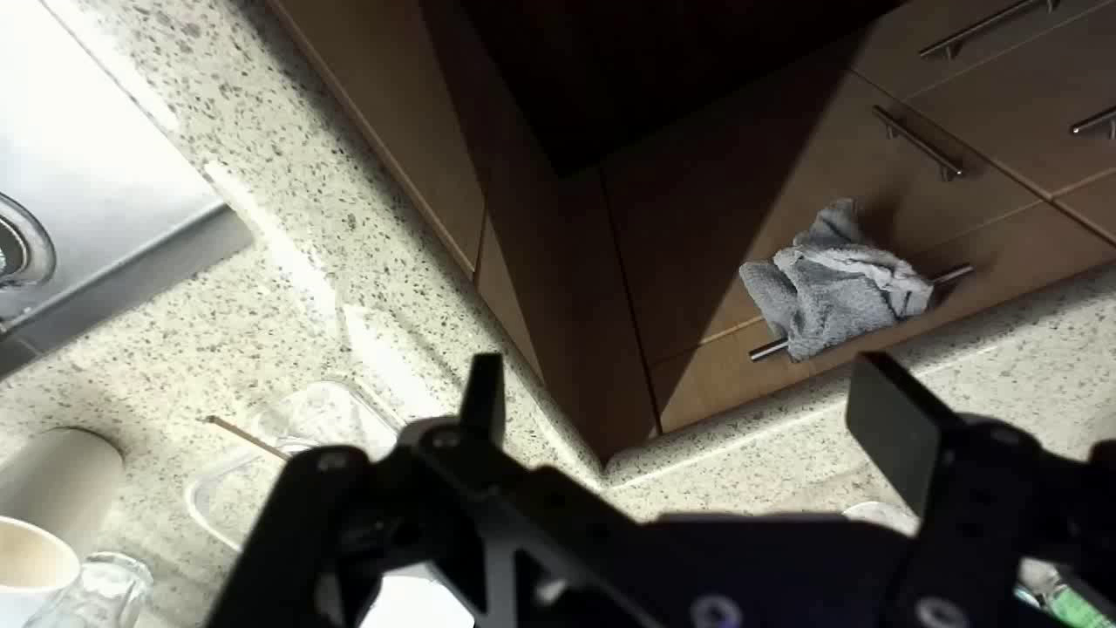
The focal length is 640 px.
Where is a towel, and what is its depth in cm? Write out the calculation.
Pixel: (834, 290)
Endpoints: (772, 331), (885, 251)
Apparent size = sqrt((885 - 772)**2 + (331 - 251)**2) = 138 px
True size ~ 12.9 cm
Distance from the camera = focal length * true size / apparent size = 640 * 12.9 / 138 = 59.8 cm
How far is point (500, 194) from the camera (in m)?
0.73
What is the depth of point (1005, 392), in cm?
52.6
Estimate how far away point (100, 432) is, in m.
0.51
